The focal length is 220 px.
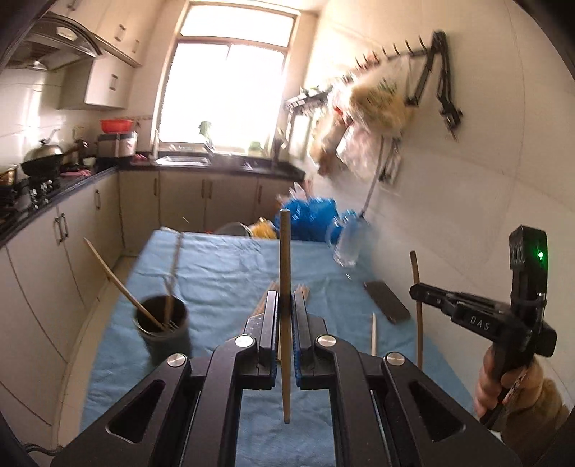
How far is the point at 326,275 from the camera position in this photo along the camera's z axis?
2.017 ft

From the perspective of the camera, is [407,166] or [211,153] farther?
[211,153]

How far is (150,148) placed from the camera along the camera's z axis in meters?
1.627

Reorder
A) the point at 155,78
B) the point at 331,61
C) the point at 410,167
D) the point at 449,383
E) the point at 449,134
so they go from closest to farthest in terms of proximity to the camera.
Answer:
the point at 449,383
the point at 449,134
the point at 410,167
the point at 331,61
the point at 155,78

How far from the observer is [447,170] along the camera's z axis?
0.505 m

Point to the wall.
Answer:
(479, 161)

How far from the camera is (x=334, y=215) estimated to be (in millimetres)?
906

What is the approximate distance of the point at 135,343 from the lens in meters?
0.276

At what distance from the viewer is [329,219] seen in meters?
0.905

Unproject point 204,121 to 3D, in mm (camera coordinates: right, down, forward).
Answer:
(-658, -961, 1520)

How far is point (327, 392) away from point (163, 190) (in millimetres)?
1557

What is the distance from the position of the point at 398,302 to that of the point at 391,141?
59.4 cm

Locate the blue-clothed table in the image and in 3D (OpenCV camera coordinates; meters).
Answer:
(223, 280), at (-0.146, 0.095, 0.500)

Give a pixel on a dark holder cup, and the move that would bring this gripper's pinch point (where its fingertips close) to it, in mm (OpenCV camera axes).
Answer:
(164, 325), offset (-175, 88, 137)

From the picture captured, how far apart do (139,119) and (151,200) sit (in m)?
0.887

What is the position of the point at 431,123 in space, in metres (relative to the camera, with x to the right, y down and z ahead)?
(0.481, -0.387, 0.536)

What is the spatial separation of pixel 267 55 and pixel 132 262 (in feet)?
7.281

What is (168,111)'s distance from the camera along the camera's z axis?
1609 mm

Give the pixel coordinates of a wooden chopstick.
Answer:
(284, 251)

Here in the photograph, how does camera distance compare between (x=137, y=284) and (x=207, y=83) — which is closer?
(x=137, y=284)

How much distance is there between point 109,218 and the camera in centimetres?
116.6
